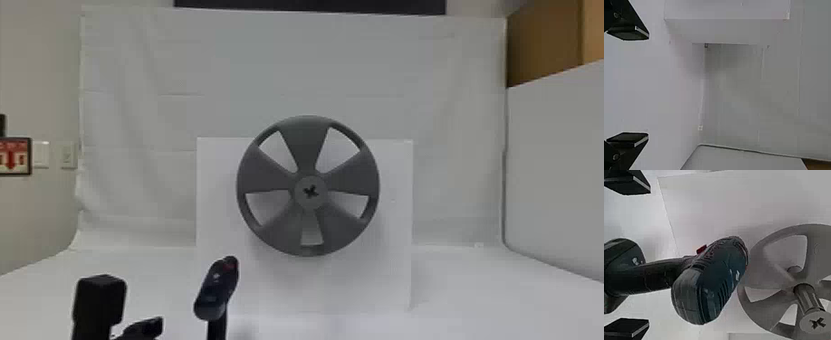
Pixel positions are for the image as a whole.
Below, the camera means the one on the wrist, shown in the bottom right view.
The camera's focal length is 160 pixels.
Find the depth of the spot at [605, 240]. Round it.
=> Approx. 22 cm.
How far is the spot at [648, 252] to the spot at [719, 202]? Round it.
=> Approx. 18 cm.
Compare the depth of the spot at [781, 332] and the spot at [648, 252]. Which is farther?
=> The spot at [781, 332].
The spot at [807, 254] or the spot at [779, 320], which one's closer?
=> The spot at [807, 254].
